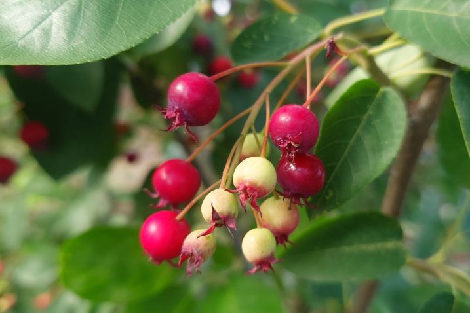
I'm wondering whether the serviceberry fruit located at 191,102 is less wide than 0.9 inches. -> yes
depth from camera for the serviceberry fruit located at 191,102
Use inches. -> roughly 4.4 inches
